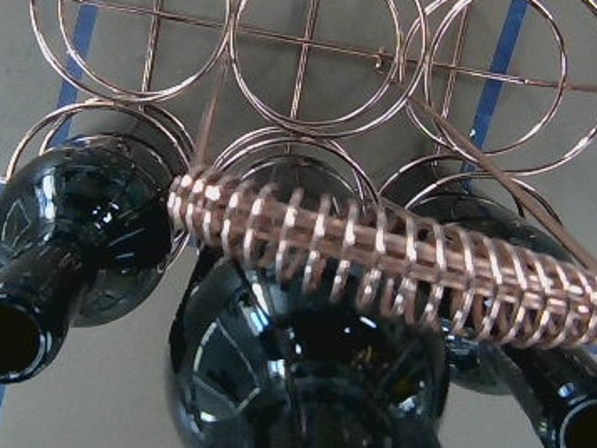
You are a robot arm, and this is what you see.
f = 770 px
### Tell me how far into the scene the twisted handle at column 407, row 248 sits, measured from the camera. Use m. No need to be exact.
0.14 meters

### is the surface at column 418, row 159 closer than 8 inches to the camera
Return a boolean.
false

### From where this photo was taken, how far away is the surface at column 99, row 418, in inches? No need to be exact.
19 inches

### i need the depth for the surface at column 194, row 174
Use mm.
144 millimeters

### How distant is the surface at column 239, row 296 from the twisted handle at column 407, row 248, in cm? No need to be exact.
6 centimeters

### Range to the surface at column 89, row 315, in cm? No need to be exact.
29 centimeters

